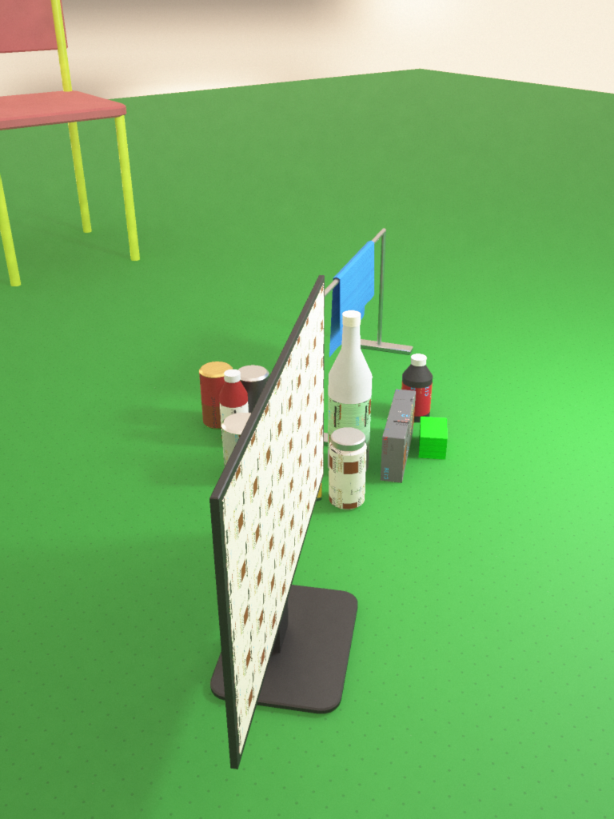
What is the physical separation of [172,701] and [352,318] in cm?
65.6

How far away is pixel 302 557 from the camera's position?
1.260 m

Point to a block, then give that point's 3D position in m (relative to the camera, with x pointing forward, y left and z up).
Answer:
[432, 437], at (1.486, -0.233, -0.052)

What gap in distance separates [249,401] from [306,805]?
813mm

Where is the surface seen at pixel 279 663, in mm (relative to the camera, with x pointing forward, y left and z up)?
(1057, 36, -334)

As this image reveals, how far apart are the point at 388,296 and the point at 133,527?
1.168 meters

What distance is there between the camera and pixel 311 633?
43.43 inches

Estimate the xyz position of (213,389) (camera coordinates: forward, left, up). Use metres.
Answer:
(1.562, 0.183, 0.038)

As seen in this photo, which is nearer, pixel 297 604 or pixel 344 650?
pixel 344 650

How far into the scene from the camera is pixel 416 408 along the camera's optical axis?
5.285ft

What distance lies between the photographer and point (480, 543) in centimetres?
128.9

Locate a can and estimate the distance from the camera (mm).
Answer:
(212, 392), 1565 mm

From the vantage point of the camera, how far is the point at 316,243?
267.1cm

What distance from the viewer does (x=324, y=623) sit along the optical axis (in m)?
1.120

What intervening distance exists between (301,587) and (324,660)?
0.477 feet

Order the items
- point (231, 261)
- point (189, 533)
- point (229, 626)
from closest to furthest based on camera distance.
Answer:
point (229, 626) → point (189, 533) → point (231, 261)

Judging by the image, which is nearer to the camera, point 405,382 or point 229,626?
point 229,626

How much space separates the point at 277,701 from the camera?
100.3cm

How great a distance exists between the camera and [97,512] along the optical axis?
1367 mm
